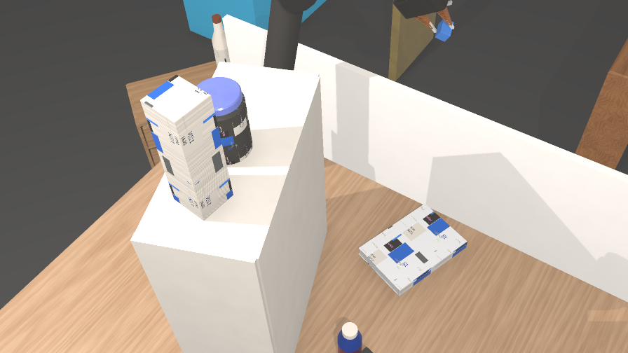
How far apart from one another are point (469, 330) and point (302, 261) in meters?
0.39

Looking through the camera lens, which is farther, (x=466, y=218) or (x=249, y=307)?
(x=466, y=218)

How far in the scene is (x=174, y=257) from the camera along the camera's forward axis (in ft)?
3.08

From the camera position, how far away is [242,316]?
1039 millimetres

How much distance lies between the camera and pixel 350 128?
1.67 metres

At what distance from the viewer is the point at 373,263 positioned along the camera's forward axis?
1.43m

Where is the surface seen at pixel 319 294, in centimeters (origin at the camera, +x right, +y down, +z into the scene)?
(1.2, 26.1, 140.4)

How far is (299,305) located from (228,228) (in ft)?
1.35

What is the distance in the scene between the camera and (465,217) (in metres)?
1.63

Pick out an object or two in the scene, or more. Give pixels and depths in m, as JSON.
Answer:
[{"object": "bottle", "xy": [350, 339], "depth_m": 1.211}, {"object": "block", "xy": [443, 31], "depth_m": 1.540}, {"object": "box", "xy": [188, 145], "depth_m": 0.830}, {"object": "book", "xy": [412, 248], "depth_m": 1.441}]

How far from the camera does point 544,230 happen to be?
1496 millimetres

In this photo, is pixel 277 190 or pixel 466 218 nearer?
pixel 277 190

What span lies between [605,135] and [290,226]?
1.09 m

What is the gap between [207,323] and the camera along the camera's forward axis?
1.09 meters

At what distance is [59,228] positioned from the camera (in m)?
2.56

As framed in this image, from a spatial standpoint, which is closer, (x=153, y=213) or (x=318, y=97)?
(x=153, y=213)

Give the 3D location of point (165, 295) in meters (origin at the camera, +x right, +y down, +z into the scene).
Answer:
(-0.244, 0.195, 1.044)

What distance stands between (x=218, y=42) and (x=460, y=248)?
114.0 cm
